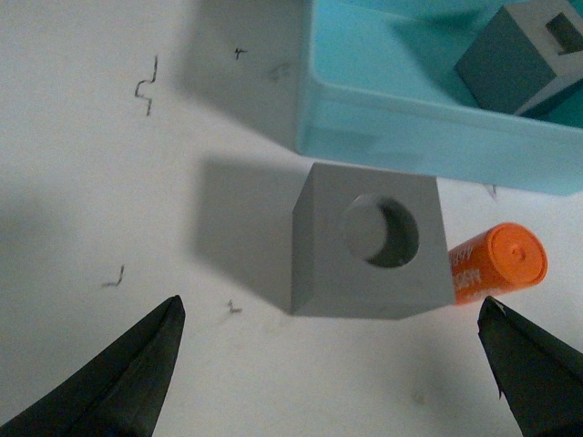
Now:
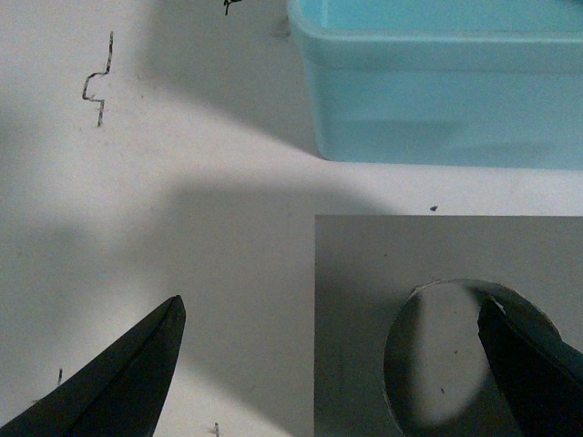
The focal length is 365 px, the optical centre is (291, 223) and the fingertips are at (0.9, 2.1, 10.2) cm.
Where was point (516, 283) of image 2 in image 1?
[399, 199]
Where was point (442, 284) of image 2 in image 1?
[368, 200]
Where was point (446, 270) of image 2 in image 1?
[371, 190]
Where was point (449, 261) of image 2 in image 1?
[372, 188]
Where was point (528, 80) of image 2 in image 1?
[413, 119]
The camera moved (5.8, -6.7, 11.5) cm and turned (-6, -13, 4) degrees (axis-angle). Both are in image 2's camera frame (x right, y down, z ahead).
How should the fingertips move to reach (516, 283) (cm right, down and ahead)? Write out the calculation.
Match in image 1: (399, 199)
Lens distortion: small
With the camera's turn undone = (399, 199) rotated by (6, 13, -4) degrees = (496, 144)
Disparity in y = 144 - 283 = -139 px
Pixels from centre = 144 - 223 = -79 px
Depth = (focal length · move down - pixels from centre · move ahead) / disparity = (365 · (-6.7) - (-79) · 11.5) / (-139) = (-2445.5 - (-908.5)) / (-139) = -1537 / (-139) = 11.1 cm
Right of the camera = (x - centre x) · depth / focal length = (516 - 291) · 11.1 / 365 = 6.8 cm
Down from the camera = (y - centre y) · depth / focal length = (283 - 223) · 11.1 / 365 = 1.8 cm
Offset = (right, down, depth) - fingertips = (6.8, 1.8, 11.1) - (0.9, 2.1, 10.2) = (5.9, -0.3, 0.9) cm
If I closed now, would that point be between the fingertips? no
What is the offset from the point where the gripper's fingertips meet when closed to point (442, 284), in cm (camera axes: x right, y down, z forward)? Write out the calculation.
Match in image 1: (368, 200)
Lens distortion: small
With the camera's turn undone = (368, 200) rotated by (6, 13, -4) degrees = (459, 149)
Disparity in y = 149 - 284 = -135 px
Pixels from centre = 149 - 223 = -74 px
Depth = (focal length · move down - pixels from centre · move ahead) / disparity = (365 · (-6.7) - (-74) · 11.5) / (-135) = (-2445.5 - (-851)) / (-135) = -1594.5 / (-135) = 11.8 cm
Right of the camera = (x - centre x) · depth / focal length = (442 - 291) · 11.8 / 365 = 4.9 cm
Down from the camera = (y - centre y) · depth / focal length = (284 - 223) · 11.8 / 365 = 2.0 cm
Offset = (right, down, depth) - fingertips = (4.9, 2.0, 11.8) - (0.9, 2.1, 10.2) = (4.0, -0.1, 1.6) cm
If I closed now, would that point be between the fingertips? no
